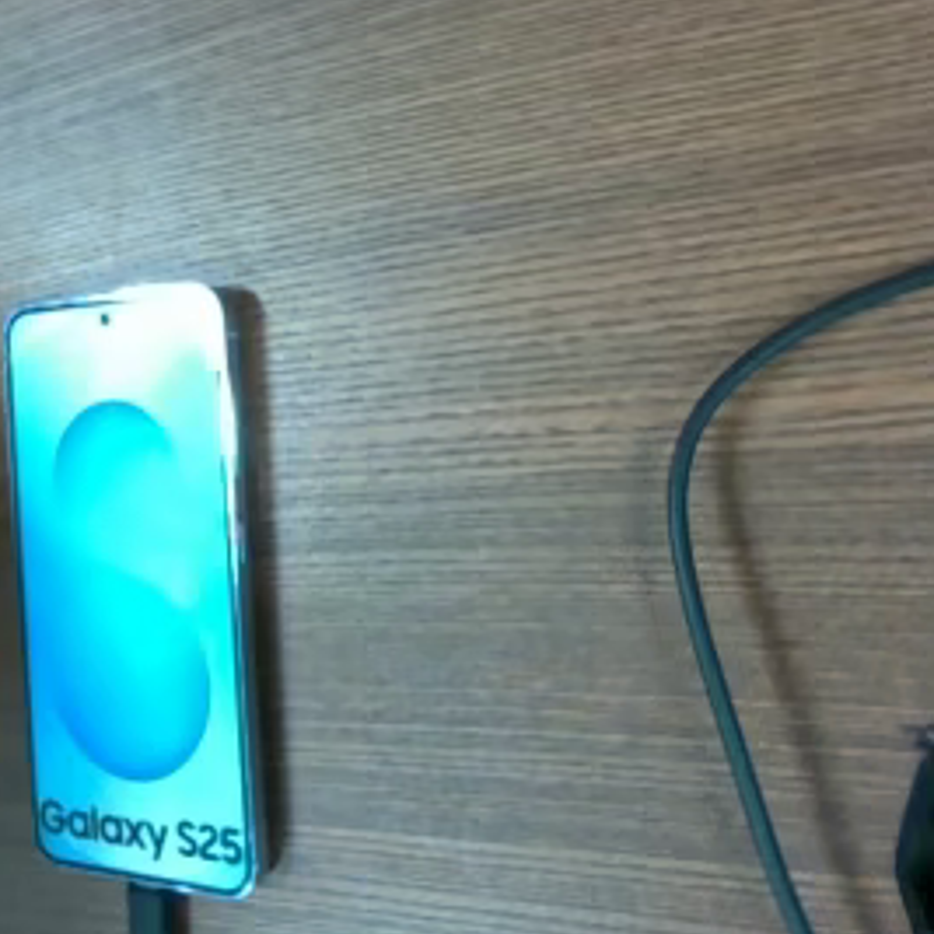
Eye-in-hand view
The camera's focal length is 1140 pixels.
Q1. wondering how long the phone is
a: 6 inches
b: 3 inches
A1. a

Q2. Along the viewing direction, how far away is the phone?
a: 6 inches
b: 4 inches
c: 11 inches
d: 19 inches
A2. c

